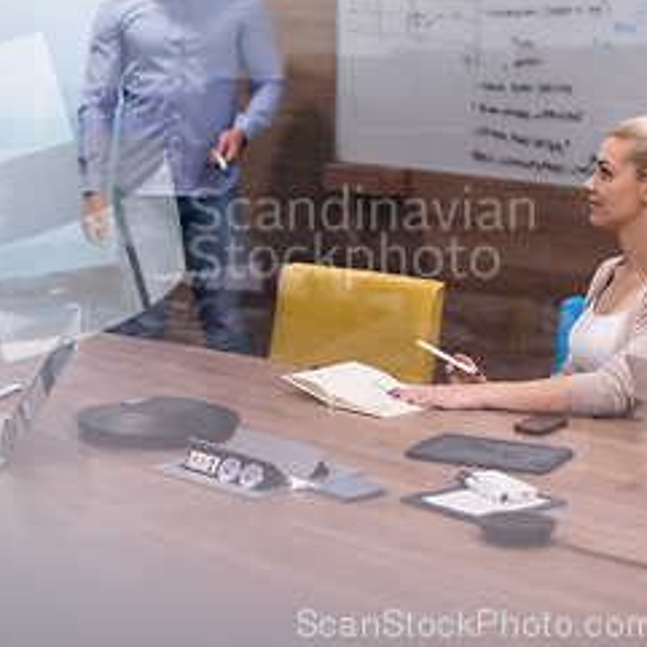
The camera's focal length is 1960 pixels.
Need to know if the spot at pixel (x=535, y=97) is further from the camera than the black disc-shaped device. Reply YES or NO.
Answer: YES
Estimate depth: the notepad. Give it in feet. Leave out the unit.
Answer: 13.3
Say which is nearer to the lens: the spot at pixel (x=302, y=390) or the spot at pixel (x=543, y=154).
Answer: spot at pixel (x=302, y=390)
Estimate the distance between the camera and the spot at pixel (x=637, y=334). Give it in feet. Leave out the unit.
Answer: 13.9
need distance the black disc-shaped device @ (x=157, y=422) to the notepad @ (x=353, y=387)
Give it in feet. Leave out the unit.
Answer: 1.7
